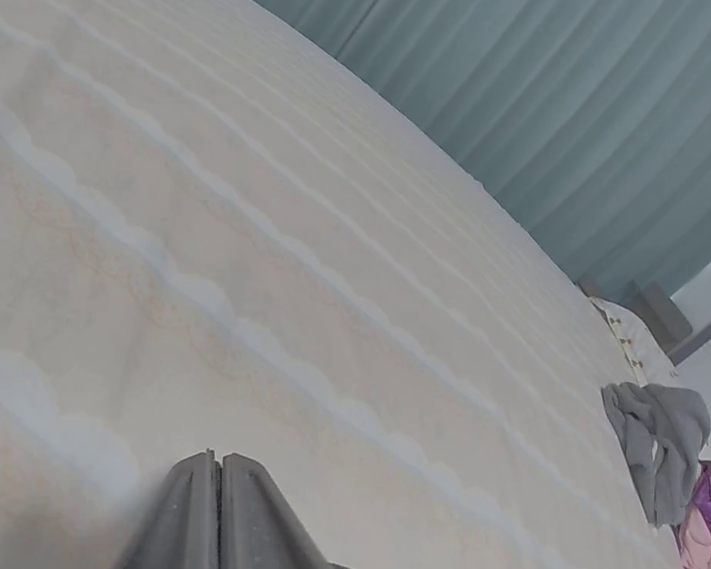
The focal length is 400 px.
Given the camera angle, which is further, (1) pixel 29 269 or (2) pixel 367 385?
(2) pixel 367 385

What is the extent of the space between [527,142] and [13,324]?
162.3cm

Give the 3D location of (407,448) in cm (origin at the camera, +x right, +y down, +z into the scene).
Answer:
(2.7, 7.5, 18.5)

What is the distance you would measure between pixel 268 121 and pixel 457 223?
323 mm

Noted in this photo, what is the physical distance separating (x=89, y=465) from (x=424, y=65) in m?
1.52

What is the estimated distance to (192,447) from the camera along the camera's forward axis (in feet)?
0.36

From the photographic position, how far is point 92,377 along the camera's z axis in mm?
97

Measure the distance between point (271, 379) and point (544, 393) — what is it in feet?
1.04

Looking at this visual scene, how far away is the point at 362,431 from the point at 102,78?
0.25m

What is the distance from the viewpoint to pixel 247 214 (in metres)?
0.21

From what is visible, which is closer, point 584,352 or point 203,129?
point 203,129

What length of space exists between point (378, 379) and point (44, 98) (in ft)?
0.73

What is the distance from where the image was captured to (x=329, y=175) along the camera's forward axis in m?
0.33

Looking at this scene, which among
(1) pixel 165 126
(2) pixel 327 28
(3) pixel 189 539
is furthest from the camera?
(2) pixel 327 28

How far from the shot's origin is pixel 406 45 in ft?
4.26

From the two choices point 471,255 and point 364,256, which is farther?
point 471,255

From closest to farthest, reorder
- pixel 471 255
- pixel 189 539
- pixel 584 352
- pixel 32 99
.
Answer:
pixel 189 539, pixel 32 99, pixel 471 255, pixel 584 352

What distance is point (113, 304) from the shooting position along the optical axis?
116 millimetres

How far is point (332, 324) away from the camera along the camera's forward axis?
0.20 metres

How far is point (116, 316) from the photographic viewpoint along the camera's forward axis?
11.5cm

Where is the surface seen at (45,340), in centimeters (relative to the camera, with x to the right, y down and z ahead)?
(-8.7, 1.8, 9.0)

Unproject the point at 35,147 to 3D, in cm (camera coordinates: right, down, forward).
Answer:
(-13.1, -5.9, 12.5)

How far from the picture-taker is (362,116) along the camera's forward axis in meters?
0.62
